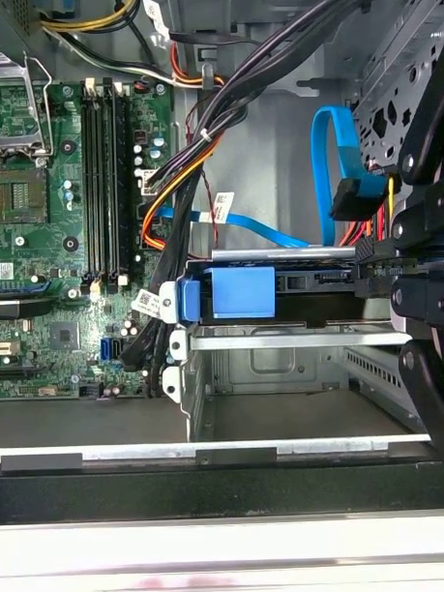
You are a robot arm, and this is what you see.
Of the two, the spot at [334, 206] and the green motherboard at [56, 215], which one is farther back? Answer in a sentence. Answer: Between the spot at [334, 206] and the green motherboard at [56, 215], the object deeper in the scene is the green motherboard at [56, 215].
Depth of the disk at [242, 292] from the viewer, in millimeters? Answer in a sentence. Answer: Relative to the camera, the disk at [242, 292] sits at a depth of 160 millimetres.
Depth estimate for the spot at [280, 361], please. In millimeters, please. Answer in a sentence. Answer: The z-distance from the camera to the spot at [280, 361] is 313 millimetres.
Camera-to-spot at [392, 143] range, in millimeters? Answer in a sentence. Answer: The estimated depth of the spot at [392, 143] from the camera is 249 millimetres.
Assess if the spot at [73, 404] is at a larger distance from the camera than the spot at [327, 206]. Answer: Yes.
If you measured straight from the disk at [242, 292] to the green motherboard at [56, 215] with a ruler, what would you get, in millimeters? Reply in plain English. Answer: Straight-line distance, the disk at [242, 292] to the green motherboard at [56, 215]: 205 millimetres.
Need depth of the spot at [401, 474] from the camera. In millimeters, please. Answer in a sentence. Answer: Along the camera's viewing axis, the spot at [401, 474] is 144 millimetres out.
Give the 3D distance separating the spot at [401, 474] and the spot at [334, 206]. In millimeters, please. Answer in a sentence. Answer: The spot at [334, 206] lies at a distance from the spot at [401, 474] of about 111 millimetres.
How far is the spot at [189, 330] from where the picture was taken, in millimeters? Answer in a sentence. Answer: The camera depth at the spot at [189, 330] is 162 millimetres.
